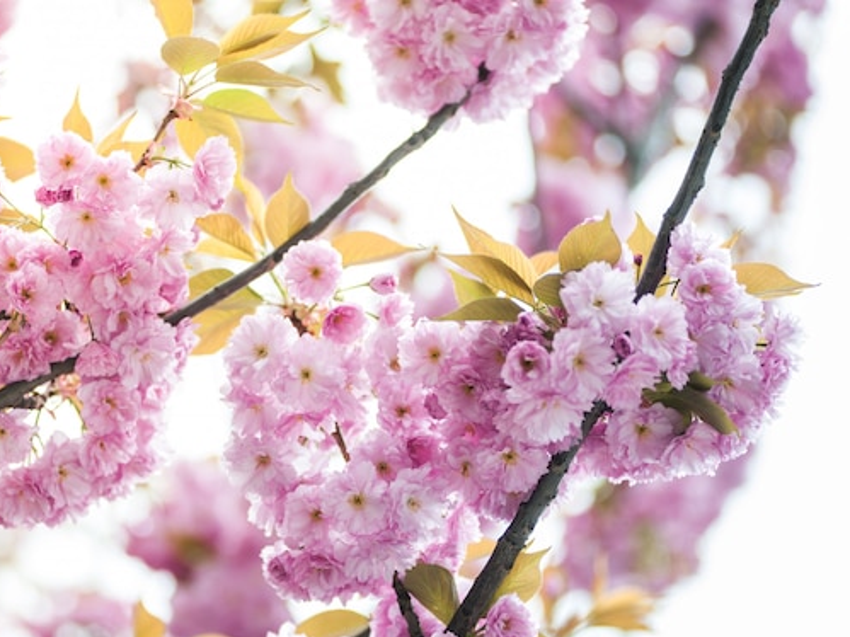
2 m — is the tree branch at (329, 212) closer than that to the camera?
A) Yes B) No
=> A)
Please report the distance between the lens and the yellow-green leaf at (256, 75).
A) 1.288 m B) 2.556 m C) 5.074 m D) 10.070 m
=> A)
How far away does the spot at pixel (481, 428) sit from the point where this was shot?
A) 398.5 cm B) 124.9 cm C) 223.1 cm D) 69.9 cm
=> B)
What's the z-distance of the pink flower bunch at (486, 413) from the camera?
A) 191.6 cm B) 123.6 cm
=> B)
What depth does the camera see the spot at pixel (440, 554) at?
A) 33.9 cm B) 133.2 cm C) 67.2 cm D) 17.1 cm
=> B)
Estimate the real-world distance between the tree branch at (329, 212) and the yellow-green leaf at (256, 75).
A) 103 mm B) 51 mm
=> A)
